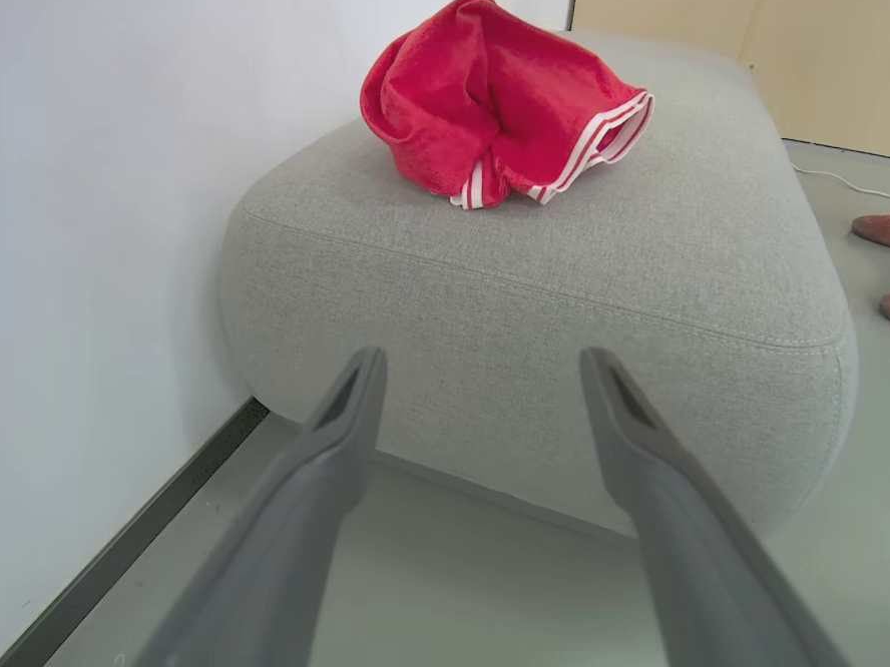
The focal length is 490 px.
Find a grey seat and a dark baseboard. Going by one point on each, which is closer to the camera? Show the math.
Grey seat: at (555, 276), depth ≈ 35.4 cm
Dark baseboard: at (145, 527), depth ≈ 48.6 cm
Depths: 35.4 < 48.6
Answer: grey seat
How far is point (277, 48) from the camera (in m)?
0.50
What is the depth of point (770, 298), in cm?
34.1
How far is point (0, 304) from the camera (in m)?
0.32
